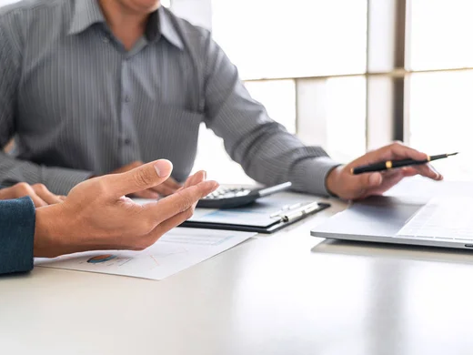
Depth of the white paper document @ (x=154, y=257) from the viewer? Round it. around 37 inches
wondering how long the black pen @ (x=397, y=164) is
Round it. around 6 inches
i need the depth for the calculator
Round it. around 45 inches
